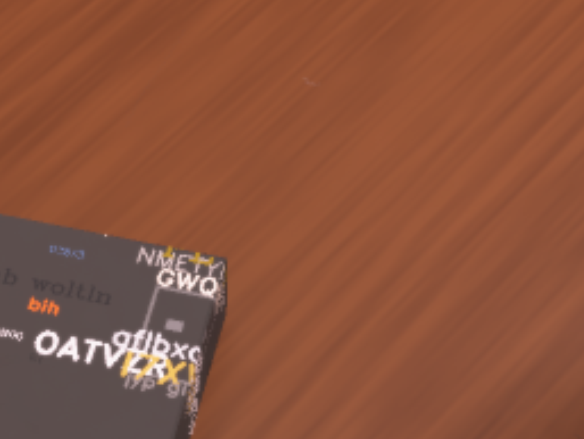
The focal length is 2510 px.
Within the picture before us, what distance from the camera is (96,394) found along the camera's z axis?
0.62 m

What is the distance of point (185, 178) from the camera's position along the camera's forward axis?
0.70m

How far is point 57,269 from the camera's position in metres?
0.65

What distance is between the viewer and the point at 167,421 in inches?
24.41
